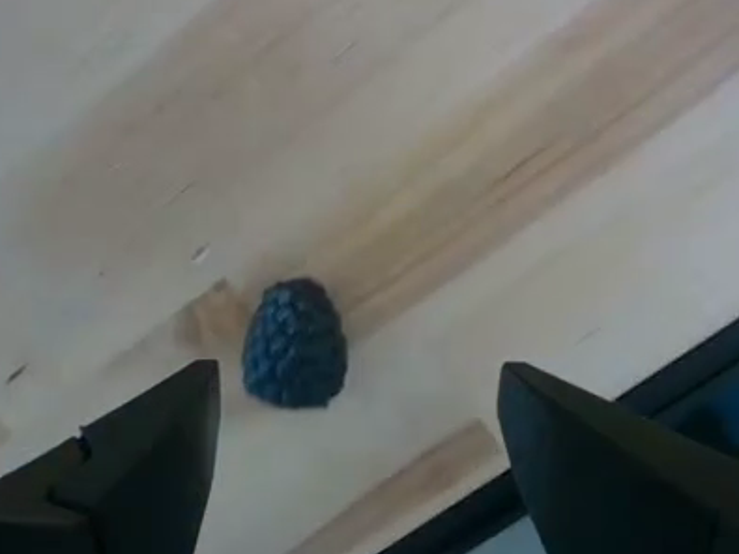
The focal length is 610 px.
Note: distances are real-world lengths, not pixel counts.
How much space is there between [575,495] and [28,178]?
106mm

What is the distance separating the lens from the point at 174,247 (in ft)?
0.394

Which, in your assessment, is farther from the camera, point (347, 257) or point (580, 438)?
point (347, 257)

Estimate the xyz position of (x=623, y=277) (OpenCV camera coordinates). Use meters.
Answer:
(0.062, 0.000, 0.155)

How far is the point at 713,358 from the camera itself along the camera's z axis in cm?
16.8

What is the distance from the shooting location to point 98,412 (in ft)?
0.425

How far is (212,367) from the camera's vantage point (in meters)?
0.101

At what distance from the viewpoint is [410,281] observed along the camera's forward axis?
0.138 metres

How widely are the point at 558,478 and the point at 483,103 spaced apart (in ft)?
0.241

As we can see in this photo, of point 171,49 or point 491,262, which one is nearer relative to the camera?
point 171,49

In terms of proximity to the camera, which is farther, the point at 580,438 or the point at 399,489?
the point at 399,489

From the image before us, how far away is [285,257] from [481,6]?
0.062 meters

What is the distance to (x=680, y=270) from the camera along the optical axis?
0.519 feet

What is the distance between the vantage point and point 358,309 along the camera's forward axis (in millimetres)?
138

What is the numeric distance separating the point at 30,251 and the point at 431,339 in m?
0.090

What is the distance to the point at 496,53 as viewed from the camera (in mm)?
122

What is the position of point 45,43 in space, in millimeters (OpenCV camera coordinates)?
(-56, -40, 99)
